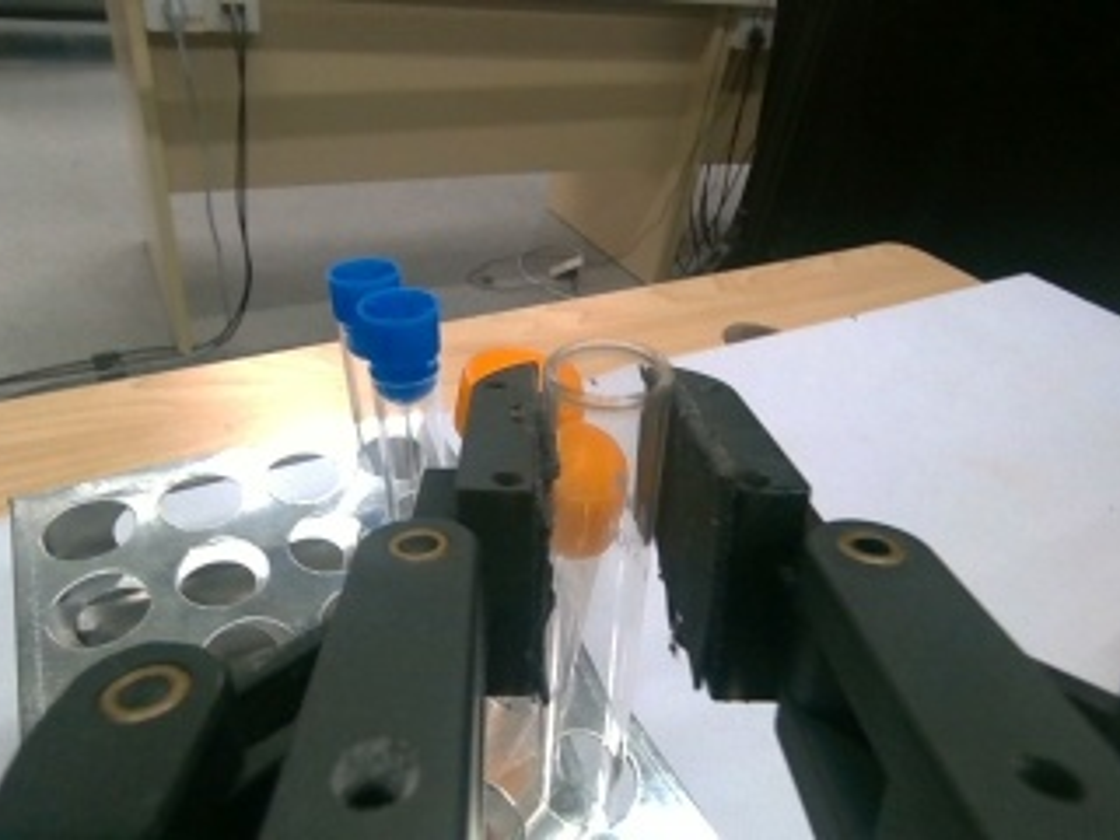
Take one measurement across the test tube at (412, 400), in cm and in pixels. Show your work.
Actual span ≈ 1.4 cm
Edges: (376, 404), (439, 398)
Span in the image = sqrt((439 - 376)^2 + (404 - 398)^2) = 63 px
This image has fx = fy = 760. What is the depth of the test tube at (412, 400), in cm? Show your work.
Depth = focal length * actual span / span in the image = 760 * 1.4 / 63 = 16.9 cm
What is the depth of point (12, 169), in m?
2.17
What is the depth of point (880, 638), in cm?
6.0
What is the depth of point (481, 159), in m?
1.60
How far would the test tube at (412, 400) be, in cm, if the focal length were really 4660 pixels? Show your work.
Depth = focal length * actual span / span in the image = 4660 * 1.4 / 63 = 103.6 cm
